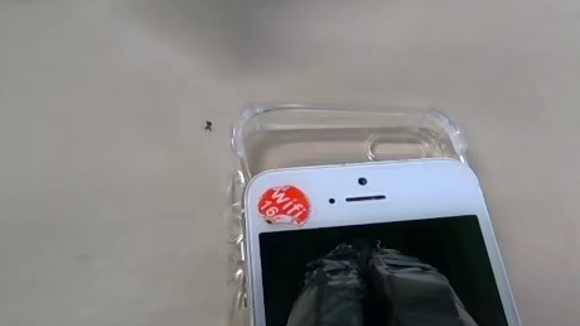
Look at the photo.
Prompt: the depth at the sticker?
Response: 11.4 cm

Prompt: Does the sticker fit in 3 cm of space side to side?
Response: yes

